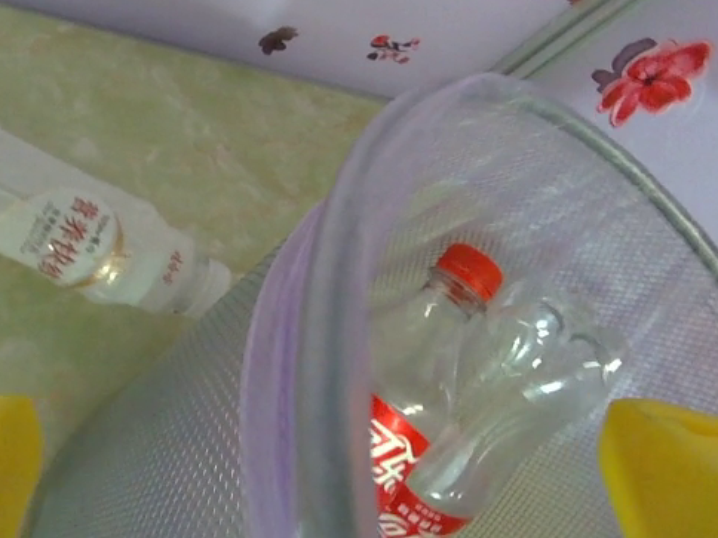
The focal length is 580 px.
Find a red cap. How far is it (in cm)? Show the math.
Position in the image: (468, 264)
Opposite edges: (446, 251), (498, 288)
Apparent span = √((498 - 446)² + (288 - 251)²) = 64 px
Physical span ≈ 2.9 cm
Depth = focal length · physical span / apparent span = 580 · 2.9 / 64 = 26.3 cm
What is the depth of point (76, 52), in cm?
44.7
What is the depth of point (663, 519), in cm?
7.3
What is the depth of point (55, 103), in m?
0.416
